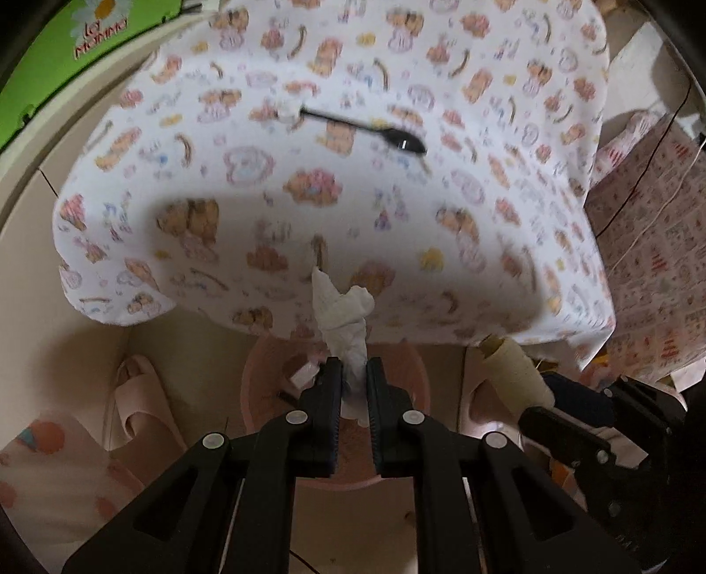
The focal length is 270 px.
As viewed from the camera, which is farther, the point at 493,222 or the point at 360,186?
the point at 493,222

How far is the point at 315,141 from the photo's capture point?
16.2cm

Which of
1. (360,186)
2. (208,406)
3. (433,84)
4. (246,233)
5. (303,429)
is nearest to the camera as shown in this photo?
(303,429)

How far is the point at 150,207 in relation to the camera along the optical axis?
112 mm

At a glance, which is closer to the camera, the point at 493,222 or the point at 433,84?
the point at 493,222

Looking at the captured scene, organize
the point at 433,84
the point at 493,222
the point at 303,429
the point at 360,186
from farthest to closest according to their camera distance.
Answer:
the point at 433,84
the point at 493,222
the point at 360,186
the point at 303,429

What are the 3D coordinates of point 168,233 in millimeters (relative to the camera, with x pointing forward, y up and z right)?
(117, 32, -96)

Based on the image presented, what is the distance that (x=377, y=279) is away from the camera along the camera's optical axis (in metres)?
0.15

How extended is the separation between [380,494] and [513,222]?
1.812 ft

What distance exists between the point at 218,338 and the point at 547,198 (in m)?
0.58

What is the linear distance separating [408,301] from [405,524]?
582 millimetres

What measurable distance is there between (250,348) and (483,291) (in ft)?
1.46

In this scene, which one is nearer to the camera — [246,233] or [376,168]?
[246,233]

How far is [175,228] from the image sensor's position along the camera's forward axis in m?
0.12

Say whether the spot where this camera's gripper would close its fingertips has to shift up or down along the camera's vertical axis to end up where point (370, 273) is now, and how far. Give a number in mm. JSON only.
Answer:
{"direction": "up", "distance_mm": 46}

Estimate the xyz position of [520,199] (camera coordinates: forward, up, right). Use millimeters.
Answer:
(220, 95, 168)

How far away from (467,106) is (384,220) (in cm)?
22.4

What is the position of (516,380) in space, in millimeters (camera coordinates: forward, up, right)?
(109, -41, 80)

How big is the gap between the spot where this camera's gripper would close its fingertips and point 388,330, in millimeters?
141

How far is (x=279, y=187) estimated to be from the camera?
0.14m

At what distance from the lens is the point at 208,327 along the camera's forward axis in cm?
47.8

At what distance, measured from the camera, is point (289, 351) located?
48.1 cm

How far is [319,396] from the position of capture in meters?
0.09

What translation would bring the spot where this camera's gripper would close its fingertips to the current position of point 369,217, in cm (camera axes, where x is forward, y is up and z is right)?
(1.9, 7.9, 1.1)

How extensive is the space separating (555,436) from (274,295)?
0.20 m

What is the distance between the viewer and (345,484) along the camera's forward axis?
267 millimetres

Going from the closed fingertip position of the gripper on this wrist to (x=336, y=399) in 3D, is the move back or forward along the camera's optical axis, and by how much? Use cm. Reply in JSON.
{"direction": "back", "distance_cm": 4.3}
